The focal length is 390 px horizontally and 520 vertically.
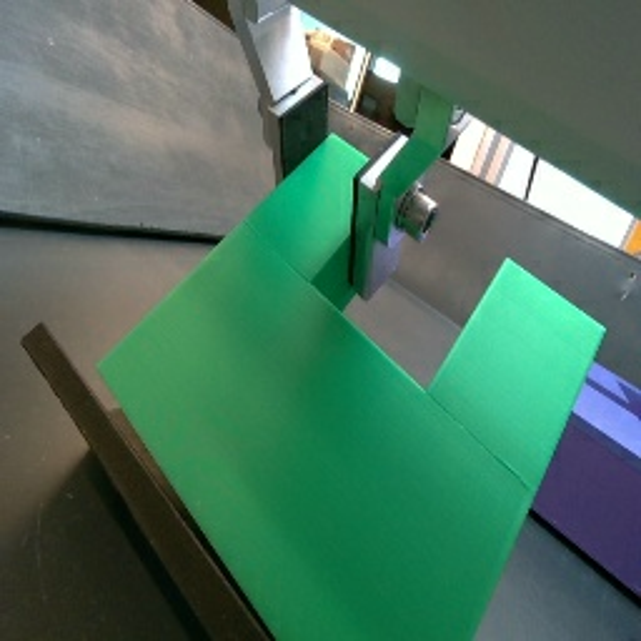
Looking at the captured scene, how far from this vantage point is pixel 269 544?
87 millimetres

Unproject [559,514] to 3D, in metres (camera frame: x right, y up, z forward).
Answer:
(0.139, -0.082, 0.218)

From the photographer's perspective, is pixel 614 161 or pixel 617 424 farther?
pixel 617 424

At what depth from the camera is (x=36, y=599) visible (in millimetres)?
96

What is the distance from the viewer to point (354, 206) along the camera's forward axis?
11.7 cm

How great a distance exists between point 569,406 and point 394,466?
4.7cm

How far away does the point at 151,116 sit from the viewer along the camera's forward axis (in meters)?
0.328

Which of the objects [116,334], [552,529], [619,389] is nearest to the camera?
[116,334]

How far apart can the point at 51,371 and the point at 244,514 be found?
0.059 meters

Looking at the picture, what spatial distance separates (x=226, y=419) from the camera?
0.326ft

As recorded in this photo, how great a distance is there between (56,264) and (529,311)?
0.235 meters

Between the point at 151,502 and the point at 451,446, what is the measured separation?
69 mm

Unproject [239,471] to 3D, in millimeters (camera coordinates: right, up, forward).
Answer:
(-18, -27, 94)

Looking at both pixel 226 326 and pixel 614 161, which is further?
pixel 226 326

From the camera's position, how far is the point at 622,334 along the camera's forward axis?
44.4 cm

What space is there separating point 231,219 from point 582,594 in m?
0.335

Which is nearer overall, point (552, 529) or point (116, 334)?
point (116, 334)

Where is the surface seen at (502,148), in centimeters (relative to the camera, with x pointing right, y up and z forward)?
(28.0, 19.1, 57.6)

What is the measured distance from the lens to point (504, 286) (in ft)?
0.370

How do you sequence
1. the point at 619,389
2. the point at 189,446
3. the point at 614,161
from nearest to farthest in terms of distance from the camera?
1. the point at 614,161
2. the point at 189,446
3. the point at 619,389

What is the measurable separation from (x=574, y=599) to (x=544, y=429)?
0.139m

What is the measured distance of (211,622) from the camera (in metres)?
0.072

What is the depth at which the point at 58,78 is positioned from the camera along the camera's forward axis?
0.268 metres
